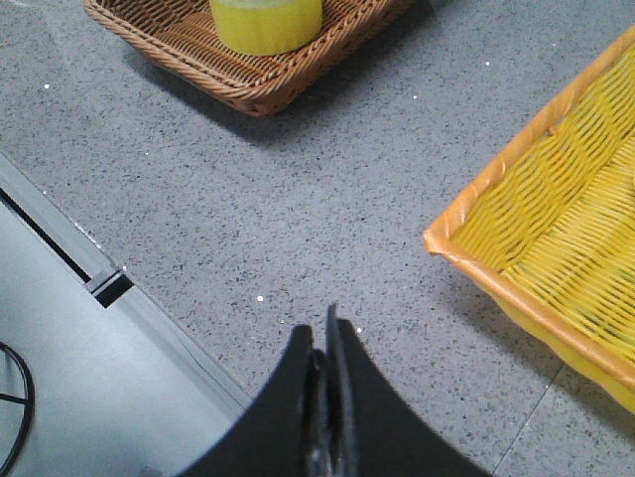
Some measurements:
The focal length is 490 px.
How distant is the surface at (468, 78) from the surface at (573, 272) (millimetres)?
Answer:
224 mm
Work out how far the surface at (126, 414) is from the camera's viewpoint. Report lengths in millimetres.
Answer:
938 mm
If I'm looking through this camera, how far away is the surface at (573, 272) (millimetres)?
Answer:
321 mm
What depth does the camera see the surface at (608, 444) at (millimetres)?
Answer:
275 mm
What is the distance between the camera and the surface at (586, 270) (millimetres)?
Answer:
322 mm
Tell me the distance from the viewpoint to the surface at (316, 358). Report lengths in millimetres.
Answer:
95 mm
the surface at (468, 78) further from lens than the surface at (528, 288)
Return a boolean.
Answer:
true
